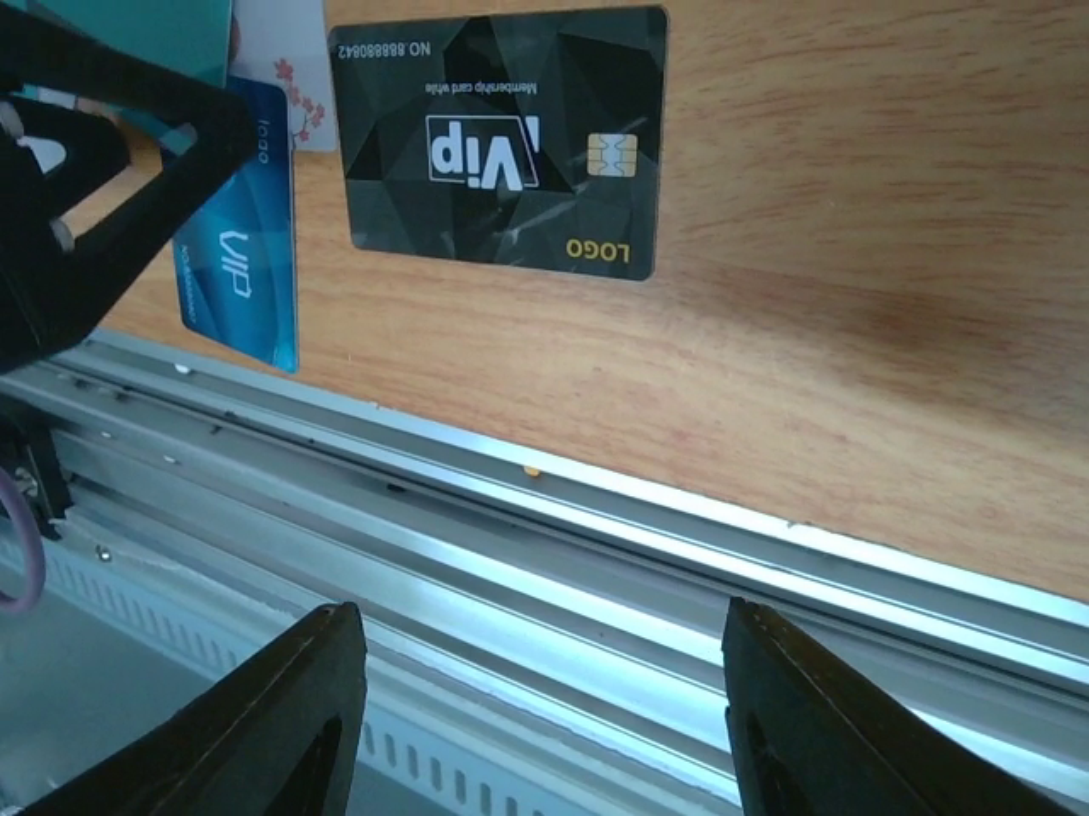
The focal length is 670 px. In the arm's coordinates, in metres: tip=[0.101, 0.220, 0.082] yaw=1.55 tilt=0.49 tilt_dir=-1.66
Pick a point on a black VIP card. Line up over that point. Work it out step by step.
Black VIP card: at (501, 136)
Spot straight below the gripper: (699, 432)
Error right in the picture ≈ -0.050 m
Error up in the picture ≈ 0.063 m
Picture right, in the arm's axes = (cos(yaw), sin(yaw)) = (cos(1.55), sin(1.55)) = (0.021, 1.000)
Picture up, in the arm's axes = (-sin(yaw), cos(yaw)) = (-1.000, 0.021)
Move = error right × picture right + error up × picture up = -0.050 × (0.021, 1.000) + 0.063 × (-1.000, 0.021) = (-0.064, -0.049) m
Target = tip + move = (0.101, 0.220) + (-0.064, -0.049) = (0.037, 0.171) m
Length of the move = √((-0.064)² + (-0.049)²) = 0.081 m
Lined up to begin with (within 0.02 m)? 0.081 ≥ 0.02, so no
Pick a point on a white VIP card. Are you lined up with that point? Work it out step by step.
White VIP card: at (278, 34)
Spot straight below the gripper: (699, 432)
Error right in the picture ≈ -0.115 m
Error up in the picture ≈ 0.087 m
Picture right, in the arm's axes = (cos(yaw), sin(yaw)) = (cos(1.55), sin(1.55)) = (0.021, 1.000)
Picture up, in the arm's axes = (-sin(yaw), cos(yaw)) = (-1.000, 0.021)
Move = error right × picture right + error up × picture up = -0.115 × (0.021, 1.000) + 0.087 × (-1.000, 0.021) = (-0.089, -0.113) m
Target = tip + move = (0.101, 0.220) + (-0.089, -0.113) = (0.012, 0.107) m
Length of the move = √((-0.089)² + (-0.113)²) = 0.144 m
Lined up (within 0.02 m)? 0.144 ≥ 0.02, so no
